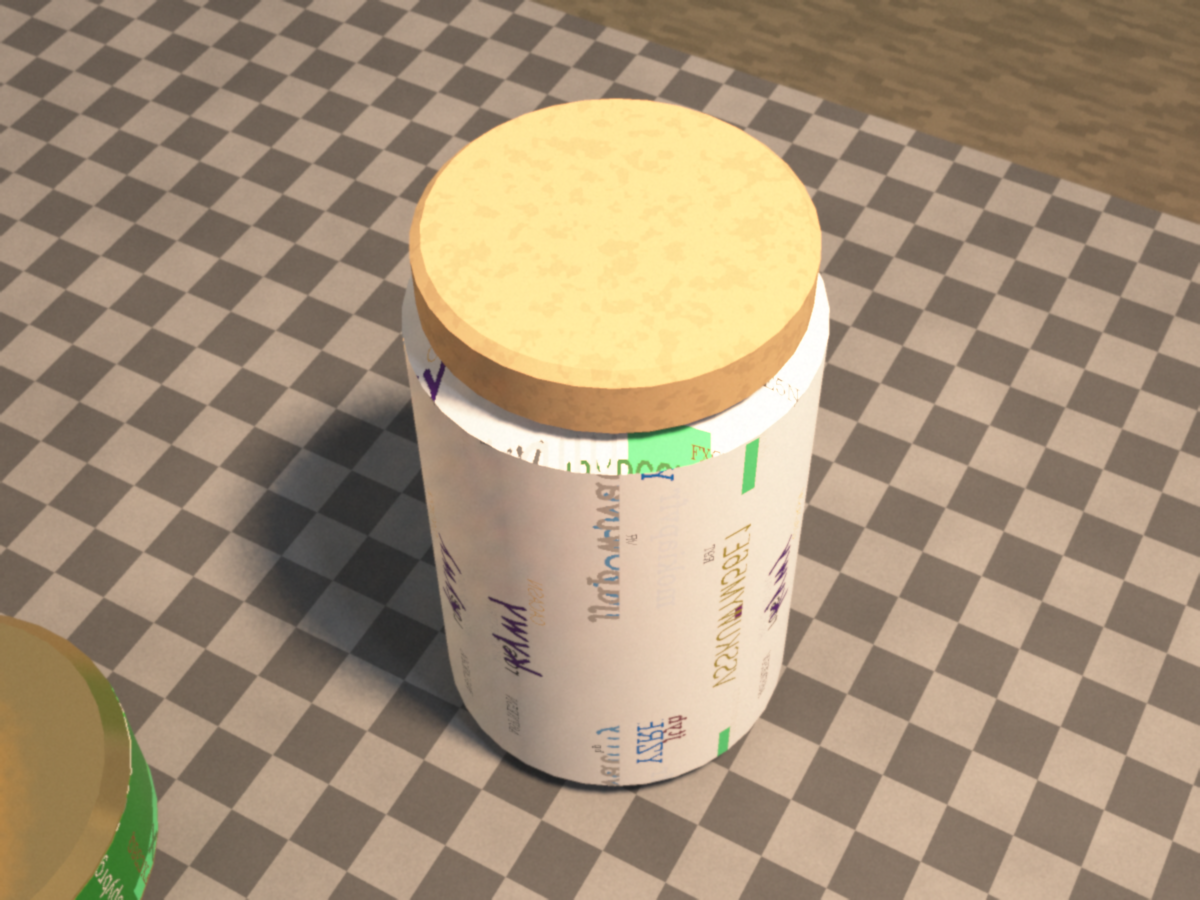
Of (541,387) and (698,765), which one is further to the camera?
(698,765)

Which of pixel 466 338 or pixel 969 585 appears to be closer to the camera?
pixel 466 338

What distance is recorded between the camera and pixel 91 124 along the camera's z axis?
0.506 meters

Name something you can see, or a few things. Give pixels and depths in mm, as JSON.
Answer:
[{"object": "jar", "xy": [615, 428], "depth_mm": 272}]

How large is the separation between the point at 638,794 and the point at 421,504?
95 mm

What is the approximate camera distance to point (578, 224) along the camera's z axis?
285 millimetres

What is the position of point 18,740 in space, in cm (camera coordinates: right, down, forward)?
(-11.5, 5.8, 33.4)

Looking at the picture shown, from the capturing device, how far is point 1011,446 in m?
0.424

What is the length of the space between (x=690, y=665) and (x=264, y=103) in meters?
0.264

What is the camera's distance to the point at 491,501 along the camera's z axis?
293 millimetres

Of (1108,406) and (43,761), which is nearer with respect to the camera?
(43,761)

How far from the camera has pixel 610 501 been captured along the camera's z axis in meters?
0.282

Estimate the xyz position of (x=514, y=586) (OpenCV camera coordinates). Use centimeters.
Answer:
(-1.6, 2.5, 31.0)

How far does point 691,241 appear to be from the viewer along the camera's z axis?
0.282 metres

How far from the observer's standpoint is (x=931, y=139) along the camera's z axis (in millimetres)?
498

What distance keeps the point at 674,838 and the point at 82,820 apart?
12.1 cm

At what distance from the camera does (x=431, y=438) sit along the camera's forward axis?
0.298m

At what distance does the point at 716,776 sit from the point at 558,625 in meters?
0.073
